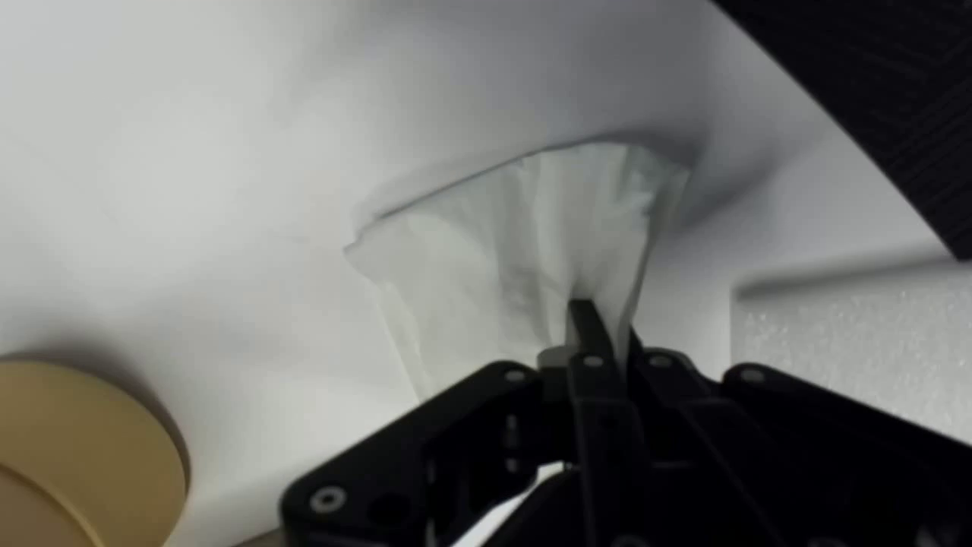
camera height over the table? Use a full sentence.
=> The camera is 17.8 cm above the table.
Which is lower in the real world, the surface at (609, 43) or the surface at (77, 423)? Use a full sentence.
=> The one that's lower is the surface at (609, 43).
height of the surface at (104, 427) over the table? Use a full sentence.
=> Measured up from the table, the surface at (104, 427) is at 2.2 cm.
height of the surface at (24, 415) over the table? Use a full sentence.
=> The surface at (24, 415) is 3.4 cm above the table.
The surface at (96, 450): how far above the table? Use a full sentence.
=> Measured up from the table, the surface at (96, 450) is at 3.1 cm.
